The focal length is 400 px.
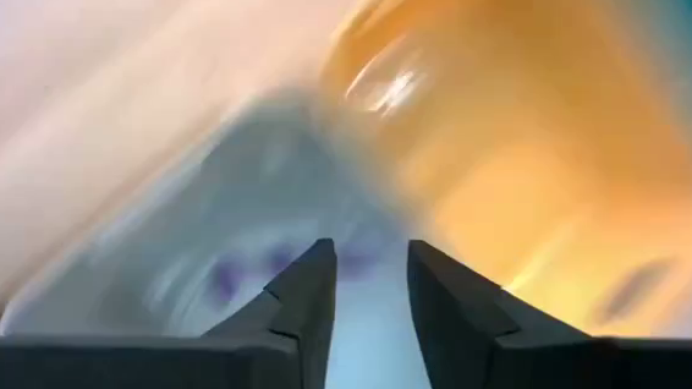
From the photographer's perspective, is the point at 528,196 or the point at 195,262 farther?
the point at 528,196

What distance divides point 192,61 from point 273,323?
0.631 feet

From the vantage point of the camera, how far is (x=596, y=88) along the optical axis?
28.6cm

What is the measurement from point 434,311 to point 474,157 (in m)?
0.197

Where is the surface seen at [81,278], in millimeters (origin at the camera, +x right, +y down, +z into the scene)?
(-138, 44, 203)

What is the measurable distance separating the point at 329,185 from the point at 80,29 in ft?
0.504

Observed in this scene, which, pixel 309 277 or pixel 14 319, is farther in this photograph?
pixel 14 319

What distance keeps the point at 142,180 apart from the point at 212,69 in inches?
2.81

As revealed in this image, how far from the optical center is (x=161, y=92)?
21.0 cm

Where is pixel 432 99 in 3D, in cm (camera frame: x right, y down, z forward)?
(5.5, -6.0, 25.1)

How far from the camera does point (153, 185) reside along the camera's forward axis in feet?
0.693

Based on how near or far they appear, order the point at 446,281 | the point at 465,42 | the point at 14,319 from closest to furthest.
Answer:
1. the point at 446,281
2. the point at 14,319
3. the point at 465,42

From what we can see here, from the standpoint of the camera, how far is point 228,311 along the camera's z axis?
22.3 cm

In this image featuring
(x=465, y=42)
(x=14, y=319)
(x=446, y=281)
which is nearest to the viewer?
(x=446, y=281)

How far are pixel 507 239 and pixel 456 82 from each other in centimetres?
11.1

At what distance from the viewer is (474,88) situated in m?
0.258

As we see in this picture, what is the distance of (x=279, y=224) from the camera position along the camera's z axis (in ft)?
0.753

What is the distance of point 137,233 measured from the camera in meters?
0.210

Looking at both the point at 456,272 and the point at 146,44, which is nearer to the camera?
the point at 456,272

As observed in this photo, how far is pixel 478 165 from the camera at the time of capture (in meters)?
0.262

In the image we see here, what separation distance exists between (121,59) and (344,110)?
122 mm

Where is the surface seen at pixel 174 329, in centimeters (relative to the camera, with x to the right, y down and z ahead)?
(-9.3, 7.3, 21.3)

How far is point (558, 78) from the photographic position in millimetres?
276
